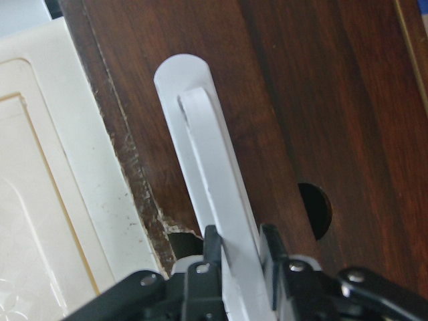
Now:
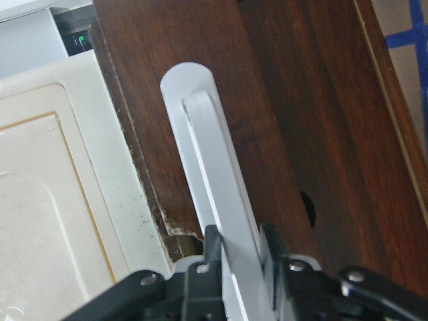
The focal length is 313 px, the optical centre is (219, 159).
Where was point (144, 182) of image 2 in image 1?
[129, 177]
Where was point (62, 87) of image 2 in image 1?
[27, 63]
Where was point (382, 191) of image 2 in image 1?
[410, 186]
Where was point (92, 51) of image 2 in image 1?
[62, 19]
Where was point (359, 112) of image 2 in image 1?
[385, 92]
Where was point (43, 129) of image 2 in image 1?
[6, 115]
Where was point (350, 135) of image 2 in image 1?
[374, 120]
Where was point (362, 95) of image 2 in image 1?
[389, 72]
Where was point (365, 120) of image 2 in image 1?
[392, 101]
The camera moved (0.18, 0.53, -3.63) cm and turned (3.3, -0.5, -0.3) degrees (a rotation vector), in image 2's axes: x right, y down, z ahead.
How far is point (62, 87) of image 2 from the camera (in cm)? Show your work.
Same point in image 1: (27, 63)
Lens distortion: small
Without the rotation = (27, 63) rotated by (-3.3, 0.5, 0.3) degrees = (34, 82)
Shift in x = 34 - 62 = -28 px
Pixels from centre = 34 - 219 = -185 px
Depth = (focal length * move right - pixels from centre * move ahead) / shift = (313 * 0.18 - (-185) * (-3.63)) / (-28) = (56.34 - 671.55) / (-28) = -615.21 / (-28) = 22.0 cm
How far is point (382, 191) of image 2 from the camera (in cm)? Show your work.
Same point in image 1: (410, 186)
Lens distortion: small
Without the rotation = (410, 186) rotated by (-3.3, 0.5, 0.3) degrees = (415, 205)
Shift in x = 415 - 382 = 33 px
Pixels from centre = 415 - 219 = 196 px
Depth = (focal length * move right - pixels from centre * move ahead) / shift = (313 * 0.18 - 196 * (-3.63)) / 33 = (56.34 - (-711.48)) / 33 = 767.82 / 33 = 23.3 cm
